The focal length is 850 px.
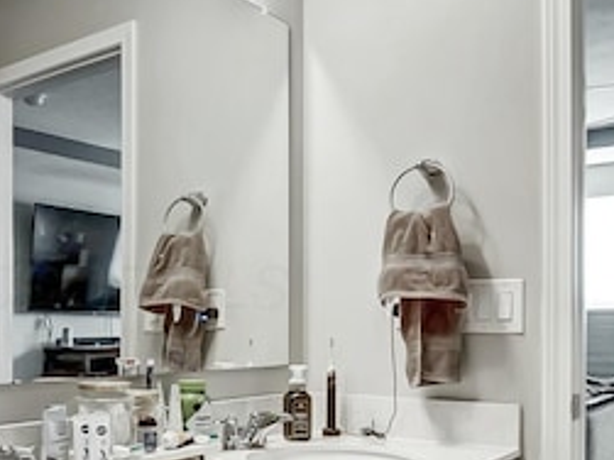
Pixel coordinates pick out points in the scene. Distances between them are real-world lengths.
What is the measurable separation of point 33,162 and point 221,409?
0.81m

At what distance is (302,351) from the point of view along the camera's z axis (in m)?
2.39

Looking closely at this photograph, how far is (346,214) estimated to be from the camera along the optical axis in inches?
93.1

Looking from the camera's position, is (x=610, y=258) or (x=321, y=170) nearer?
(x=321, y=170)

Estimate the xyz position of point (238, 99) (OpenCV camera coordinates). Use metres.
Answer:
(-0.19, -0.34, 2.25)

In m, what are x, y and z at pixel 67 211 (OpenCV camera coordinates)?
(-0.49, -0.04, 1.69)

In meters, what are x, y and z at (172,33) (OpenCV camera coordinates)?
(-0.32, -0.46, 2.01)

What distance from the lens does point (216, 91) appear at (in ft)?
7.13

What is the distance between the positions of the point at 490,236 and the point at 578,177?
0.74ft

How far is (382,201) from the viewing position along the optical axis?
7.57 ft

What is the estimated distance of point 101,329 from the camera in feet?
5.75

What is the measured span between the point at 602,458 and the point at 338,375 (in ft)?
6.69

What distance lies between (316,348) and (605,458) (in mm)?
2086

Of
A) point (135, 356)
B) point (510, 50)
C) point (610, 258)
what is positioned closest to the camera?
point (135, 356)

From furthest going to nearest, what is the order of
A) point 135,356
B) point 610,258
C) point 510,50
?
1. point 610,258
2. point 510,50
3. point 135,356

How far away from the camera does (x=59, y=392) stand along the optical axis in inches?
64.3

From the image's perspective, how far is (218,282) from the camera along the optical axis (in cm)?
209

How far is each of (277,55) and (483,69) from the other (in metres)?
0.54

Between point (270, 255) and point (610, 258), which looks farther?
point (610, 258)

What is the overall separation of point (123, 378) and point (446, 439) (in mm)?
834

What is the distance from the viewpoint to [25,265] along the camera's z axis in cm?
157

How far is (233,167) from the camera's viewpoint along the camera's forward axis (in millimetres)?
2209

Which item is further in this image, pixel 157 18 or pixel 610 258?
pixel 610 258
